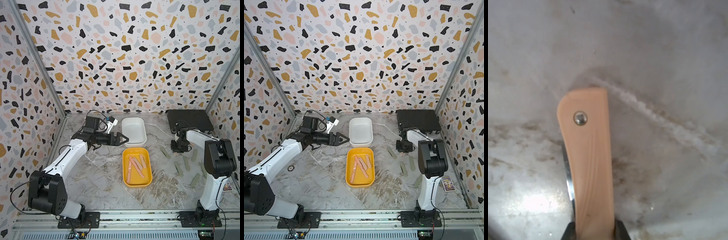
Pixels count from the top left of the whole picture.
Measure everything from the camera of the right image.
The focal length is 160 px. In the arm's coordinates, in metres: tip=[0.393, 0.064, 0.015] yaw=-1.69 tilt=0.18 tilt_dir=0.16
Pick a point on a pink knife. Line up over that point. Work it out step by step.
Pink knife: pixel (587, 169)
Spot straight below the gripper: (596, 231)
Gap right in the image ≈ -0.004 m
Gap up in the image ≈ 0.042 m
Image right, in the arm's axes = (cos(yaw), sin(yaw)) = (cos(-1.69), sin(-1.69)) = (-0.119, -0.993)
Image up, in the arm's axes = (-sin(yaw), cos(yaw)) = (0.993, -0.119)
Move = gap right × image right + gap up × image up = -0.004 × (-0.119, -0.993) + 0.042 × (0.993, -0.119) = (0.042, -0.001) m
New position = tip + move = (0.393, 0.064) + (0.042, -0.001) = (0.435, 0.063) m
Distance to move = √(0.042² + (-0.001)²) = 0.042 m
Lined up before the move (within 0.02 m)? 0.042 ≥ 0.02, so no
